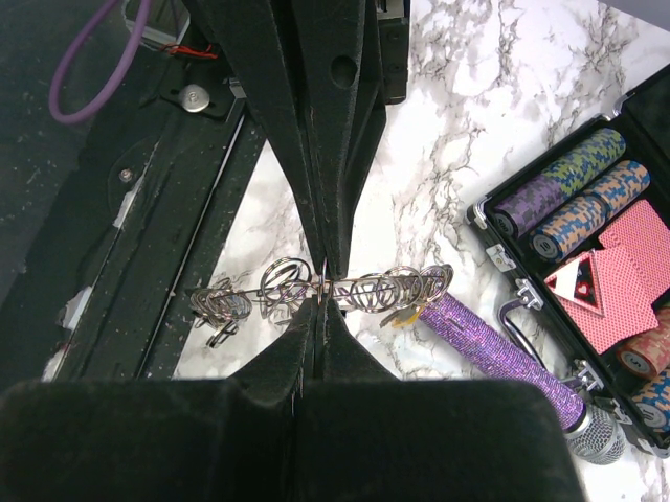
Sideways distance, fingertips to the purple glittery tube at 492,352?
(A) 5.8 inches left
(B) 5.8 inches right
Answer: (B)
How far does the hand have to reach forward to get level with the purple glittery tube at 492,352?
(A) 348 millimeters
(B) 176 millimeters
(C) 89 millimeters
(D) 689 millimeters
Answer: (C)
